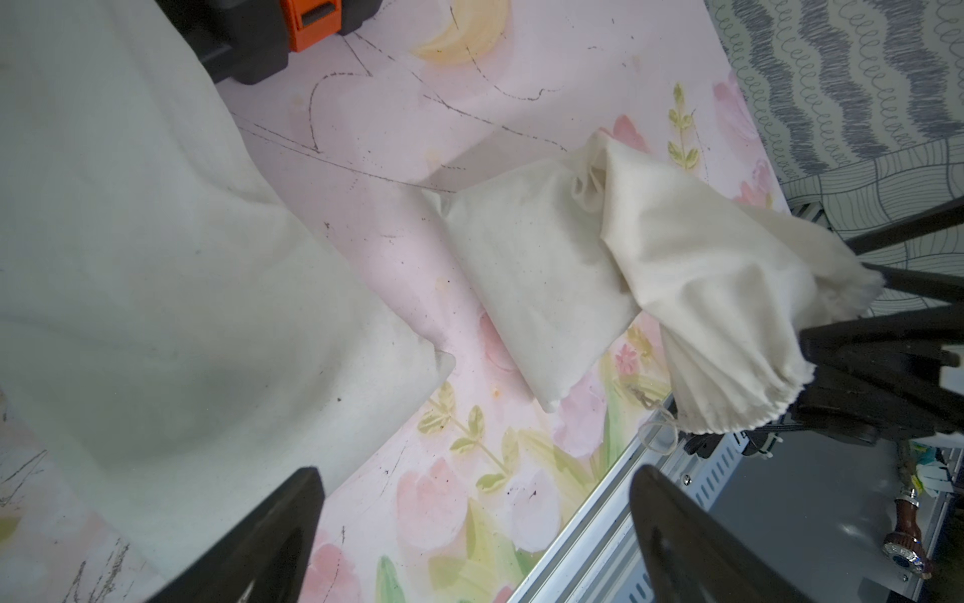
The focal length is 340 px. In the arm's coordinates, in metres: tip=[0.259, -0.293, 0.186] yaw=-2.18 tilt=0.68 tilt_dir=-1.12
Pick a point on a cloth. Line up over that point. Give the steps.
Cloth: pixel (738, 275)
Where the gripper would land: (407, 406)
Error right in the picture ≈ 0.139 m
Error up in the picture ≈ 0.064 m
Picture right, in the arm's axes = (cos(yaw), sin(yaw)) = (cos(-2.18), sin(-2.18)) = (-0.572, -0.820)
Picture up, in the arm's axes = (-sin(yaw), cos(yaw)) = (0.820, -0.572)
Move = error right · picture right + error up · picture up = 0.139 · (-0.572, -0.820) + 0.064 · (0.820, -0.572) = (-0.027, -0.151) m
Goal = tip + move = (0.259, -0.293) + (-0.027, -0.151) = (0.232, -0.444) m
Distance to move = √((-0.027)² + (-0.151)²) = 0.153 m
Lined up to begin with (within 0.02 m)? 0.153 ≥ 0.02, so no
